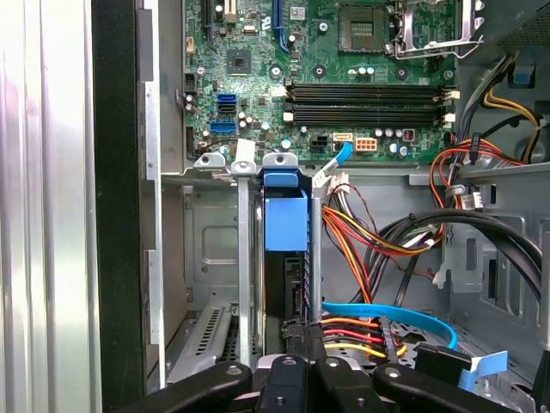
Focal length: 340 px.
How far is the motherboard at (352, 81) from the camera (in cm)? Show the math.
Actual size ≈ 24.6 cm
Endpoints: (184, 81), (453, 81)
Apparent size = 453 - 184 = 269 px
Depth = focal length · actual size / apparent size = 340 · 24.6 / 269 = 31.1 cm
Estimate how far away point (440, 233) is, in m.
0.281
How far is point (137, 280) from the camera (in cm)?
15.2
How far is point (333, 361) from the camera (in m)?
0.120
